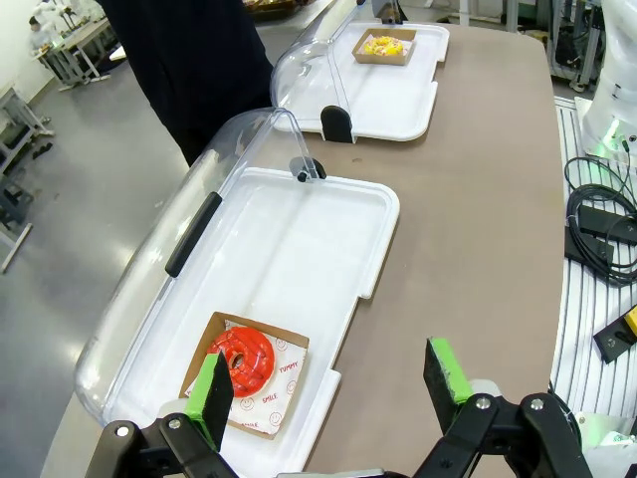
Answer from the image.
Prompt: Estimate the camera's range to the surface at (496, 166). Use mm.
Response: 536

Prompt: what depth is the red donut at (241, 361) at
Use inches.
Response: 16.4

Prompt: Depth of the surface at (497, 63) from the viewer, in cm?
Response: 68.9

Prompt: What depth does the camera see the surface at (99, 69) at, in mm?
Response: 3903

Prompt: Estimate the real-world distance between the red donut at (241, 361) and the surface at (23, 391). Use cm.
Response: 221.9

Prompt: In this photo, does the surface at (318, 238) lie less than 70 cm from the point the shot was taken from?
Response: yes

